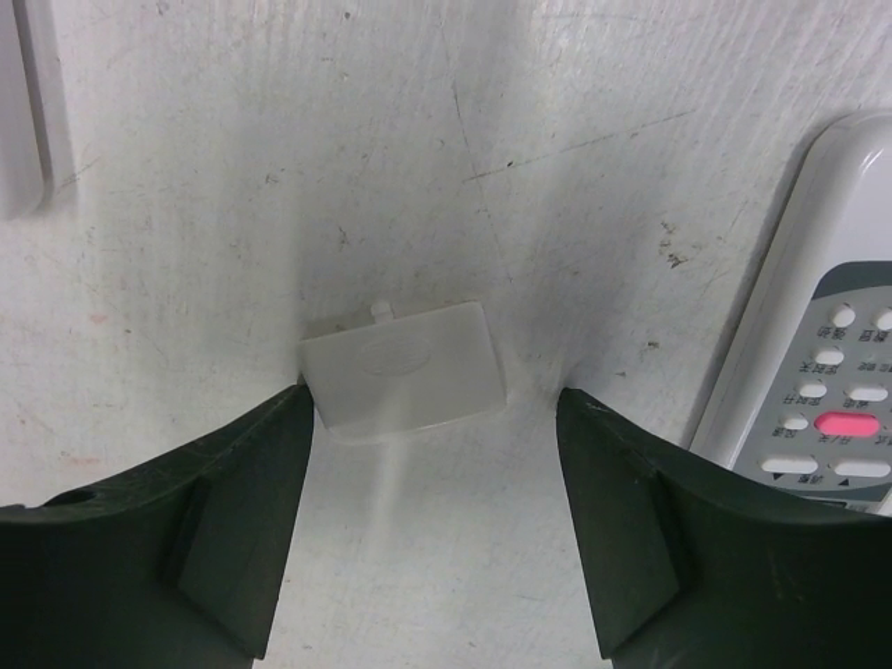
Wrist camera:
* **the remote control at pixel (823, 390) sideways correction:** right: 0.090m
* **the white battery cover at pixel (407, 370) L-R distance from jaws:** left: 0.006m
